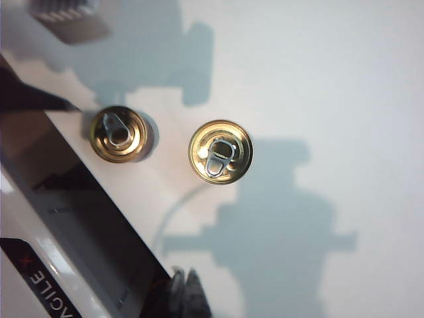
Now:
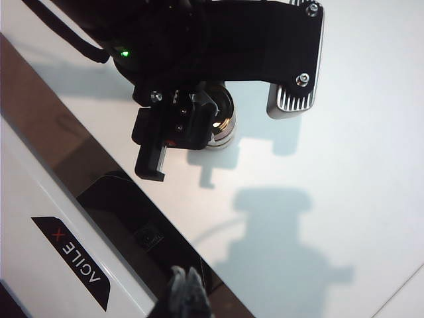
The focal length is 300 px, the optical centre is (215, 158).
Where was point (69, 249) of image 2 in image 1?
[38, 279]
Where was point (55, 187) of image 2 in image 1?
[24, 203]
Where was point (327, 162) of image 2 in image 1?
[354, 207]
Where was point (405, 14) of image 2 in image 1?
out of view
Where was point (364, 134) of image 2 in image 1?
[404, 176]
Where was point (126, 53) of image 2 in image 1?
moved
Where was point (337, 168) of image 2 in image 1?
[365, 215]
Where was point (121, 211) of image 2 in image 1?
hidden
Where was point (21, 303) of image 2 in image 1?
out of view
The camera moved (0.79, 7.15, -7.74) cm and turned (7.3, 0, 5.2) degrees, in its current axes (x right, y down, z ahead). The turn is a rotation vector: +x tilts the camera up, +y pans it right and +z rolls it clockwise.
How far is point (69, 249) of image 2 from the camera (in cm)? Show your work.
In image 1: (38, 279)
Lens distortion: small
Corrected for the turn = (38, 279) rotated by (-7.3, 0, -5.2) degrees = (40, 343)
Parallax in y = 343 - 249 = 94 px
Pixels from centre = 343 - 158 = 185 px
Depth = (focal length · move down - pixels from centre · move ahead) / parallax = (300 · 7.15 - 185 · (-7.74)) / 94 = (2145 - (-1431.9)) / 94 = 3576.9 / 94 = 38.1 cm
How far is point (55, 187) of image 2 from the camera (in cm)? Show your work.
In image 1: (24, 203)
Lens distortion: small
Corrected for the turn = (24, 203) rotated by (-7.3, 0, -5.2) degrees = (25, 261)
Parallax in y = 261 - 187 = 74 px
Pixels from centre = 261 - 158 = 103 px
Depth = (focal length · move down - pixels from centre · move ahead) / parallax = (300 · 7.15 - 103 · (-7.74)) / 74 = (2145 - (-797.22)) / 74 = 2942.22 / 74 = 39.8 cm
